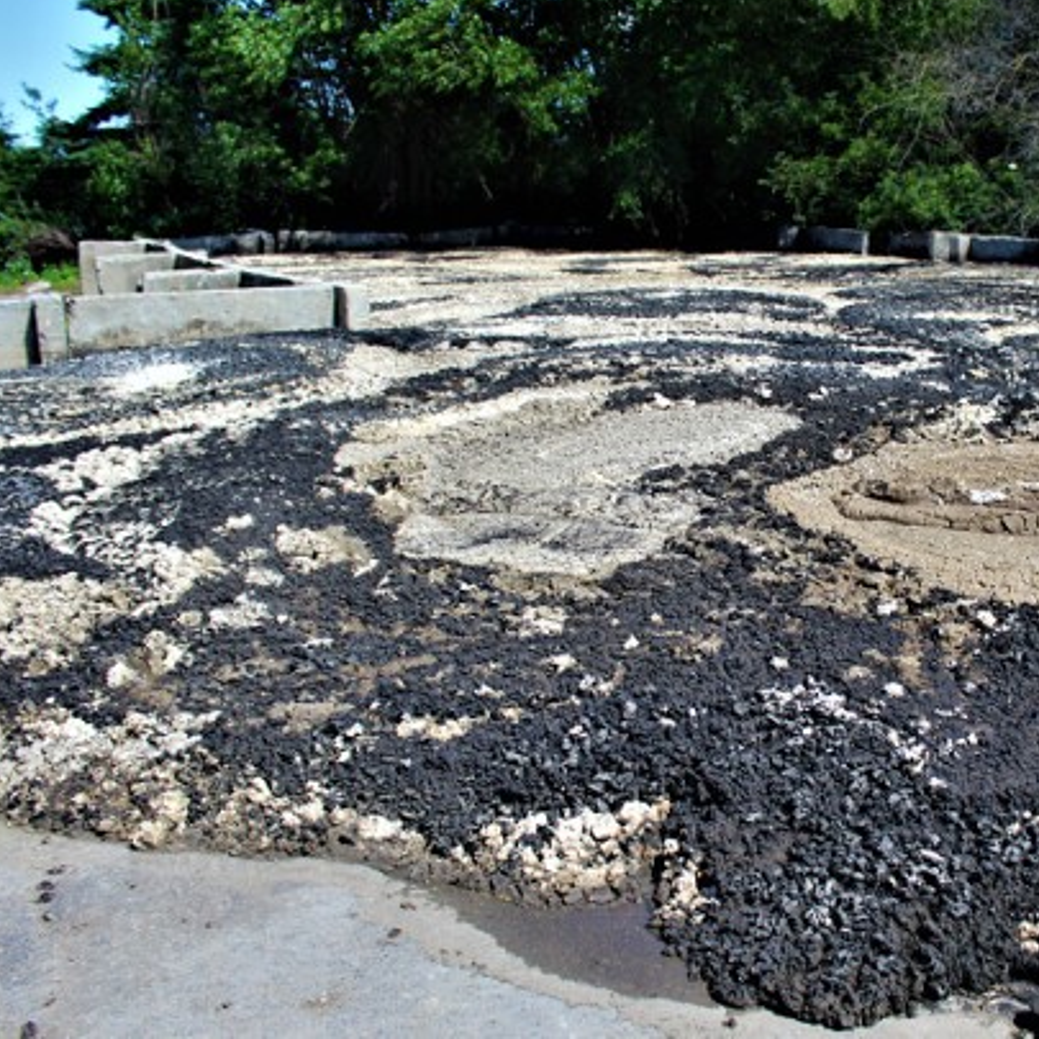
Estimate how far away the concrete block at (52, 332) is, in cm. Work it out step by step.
Endpoints: (46, 293), (54, 361)
Actual span ~ 37.4 cm
Span in pixels = sqrt((54 - 46)**2 + (361 - 293)**2) = 68 px
Focal length ~ 1420 px
Depth = focal length * actual span / span in pixels = 1420 * 37.4 / 68 = 781.0 cm
